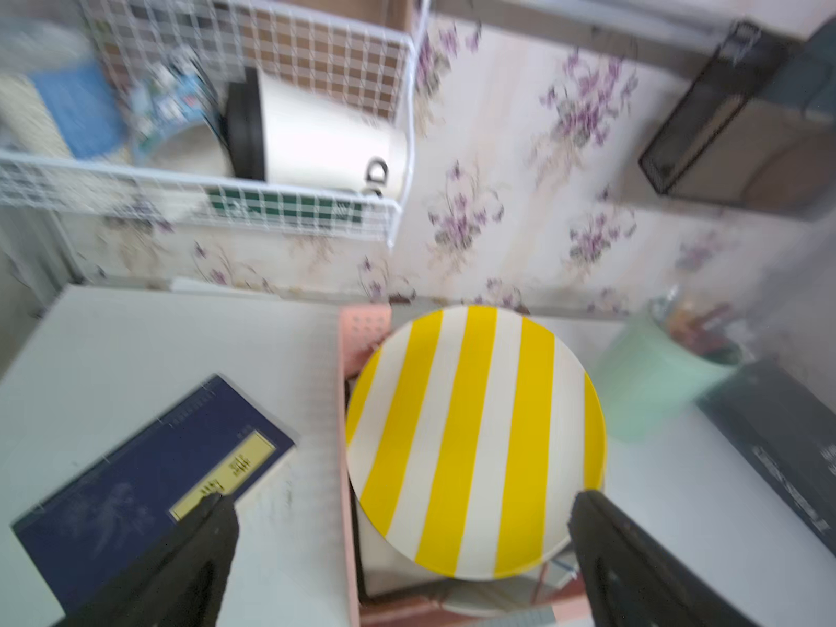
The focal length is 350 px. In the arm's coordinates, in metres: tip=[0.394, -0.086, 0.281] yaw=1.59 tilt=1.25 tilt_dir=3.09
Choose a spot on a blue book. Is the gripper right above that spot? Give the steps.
Blue book: pixel (210, 447)
Where the gripper would land: (328, 622)
Error right in the picture ≈ -0.134 m
Error up in the picture ≈ 0.122 m
Picture right, in the arm's axes = (cos(yaw), sin(yaw)) = (cos(1.59), sin(1.59)) = (-0.019, 1.000)
Picture up, in the arm's axes = (-sin(yaw), cos(yaw)) = (-1.000, -0.019)
Move = error right × picture right + error up × picture up = -0.134 × (-0.019, 1.000) + 0.122 × (-1.000, -0.019) = (-0.119, -0.136) m
Target = tip + move = (0.394, -0.086) + (-0.119, -0.136) = (0.275, -0.222) m
Distance to move = √((-0.119)² + (-0.136)²) = 0.181 m
Lined up (within 0.02 m)? 0.181 ≥ 0.02, so no
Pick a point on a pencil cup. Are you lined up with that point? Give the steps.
Pencil cup: pixel (646, 375)
Where the gripper would land: (328, 622)
Error right in the picture ≈ 0.319 m
Error up in the picture ≈ 0.199 m
Picture right, in the arm's axes = (cos(yaw), sin(yaw)) = (cos(1.59), sin(1.59)) = (-0.019, 1.000)
Picture up, in the arm's axes = (-sin(yaw), cos(yaw)) = (-1.000, -0.019)
Move = error right × picture right + error up × picture up = 0.319 × (-0.019, 1.000) + 0.199 × (-1.000, -0.019) = (-0.205, 0.315) m
Target = tip + move = (0.394, -0.086) + (-0.205, 0.315) = (0.189, 0.229) m
Distance to move = √((-0.205)² + 0.315²) = 0.376 m
Lined up (within 0.02 m)? 0.376 ≥ 0.02, so no
